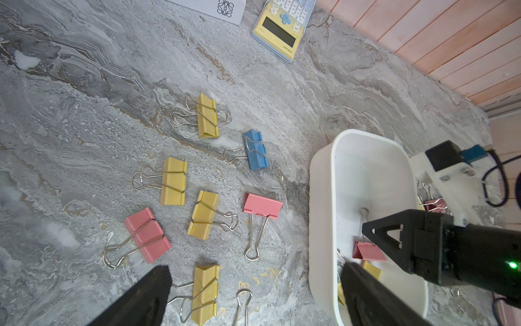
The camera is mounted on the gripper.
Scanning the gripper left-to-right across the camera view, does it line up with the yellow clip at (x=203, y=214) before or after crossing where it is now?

before

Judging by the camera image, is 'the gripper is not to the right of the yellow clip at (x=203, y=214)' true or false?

false

